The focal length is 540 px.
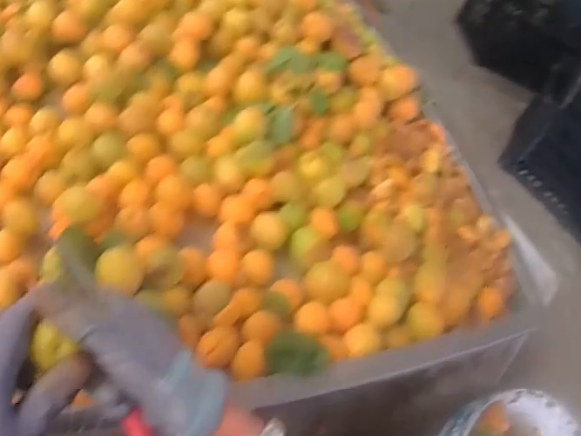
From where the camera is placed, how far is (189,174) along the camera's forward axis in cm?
60.3

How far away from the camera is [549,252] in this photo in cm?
145.0

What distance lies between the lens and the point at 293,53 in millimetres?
698

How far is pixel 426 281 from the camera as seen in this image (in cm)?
60.8

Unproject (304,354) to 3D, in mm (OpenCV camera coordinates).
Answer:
(17, 125, 491)

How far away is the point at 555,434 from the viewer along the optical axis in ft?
2.33

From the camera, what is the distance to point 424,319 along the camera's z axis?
58.9 centimetres

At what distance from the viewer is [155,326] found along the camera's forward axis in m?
0.33

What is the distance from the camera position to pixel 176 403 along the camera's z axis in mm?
301

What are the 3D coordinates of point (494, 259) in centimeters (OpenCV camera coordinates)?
(27.0, 4.9, 65.9)

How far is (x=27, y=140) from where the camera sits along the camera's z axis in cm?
55.3
